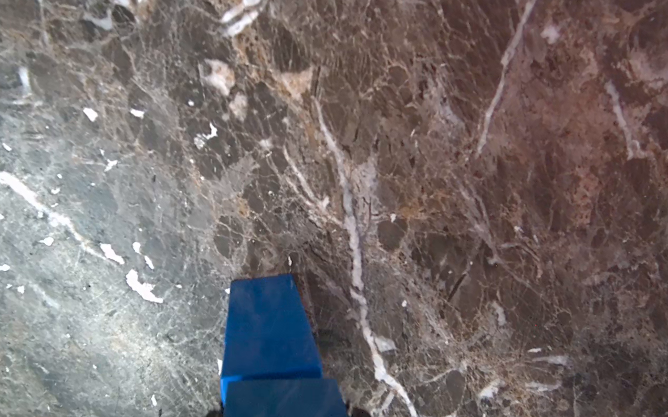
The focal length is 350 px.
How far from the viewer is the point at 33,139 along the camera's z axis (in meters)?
0.140

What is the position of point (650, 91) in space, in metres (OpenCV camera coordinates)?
(0.160, -0.056, 0.213)

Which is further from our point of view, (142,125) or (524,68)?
(524,68)

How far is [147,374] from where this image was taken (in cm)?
17.1

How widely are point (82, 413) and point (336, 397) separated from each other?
0.527 feet

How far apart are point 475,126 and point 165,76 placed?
15.1 cm

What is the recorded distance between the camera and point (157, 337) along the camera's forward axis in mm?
169

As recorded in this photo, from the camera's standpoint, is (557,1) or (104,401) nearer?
(104,401)

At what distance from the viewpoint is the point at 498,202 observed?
20.3 centimetres

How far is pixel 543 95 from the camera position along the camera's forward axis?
0.198 metres

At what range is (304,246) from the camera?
0.592ft

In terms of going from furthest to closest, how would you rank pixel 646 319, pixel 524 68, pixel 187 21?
pixel 646 319 → pixel 524 68 → pixel 187 21

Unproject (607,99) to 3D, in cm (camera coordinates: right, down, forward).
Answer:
(13.8, -5.1, 20.7)

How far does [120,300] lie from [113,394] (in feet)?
0.166

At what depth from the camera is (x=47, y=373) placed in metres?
0.157

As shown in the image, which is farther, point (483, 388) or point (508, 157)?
point (483, 388)

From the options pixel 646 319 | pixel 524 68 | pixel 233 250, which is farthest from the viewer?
pixel 646 319

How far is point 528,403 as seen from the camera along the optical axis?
234mm

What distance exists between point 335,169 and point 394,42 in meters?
0.061

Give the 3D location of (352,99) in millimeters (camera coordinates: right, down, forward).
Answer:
(7, -48, 174)

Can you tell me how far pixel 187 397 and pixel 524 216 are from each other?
20.5cm

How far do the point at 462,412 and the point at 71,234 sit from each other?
0.237 metres

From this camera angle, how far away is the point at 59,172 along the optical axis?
14.5 centimetres
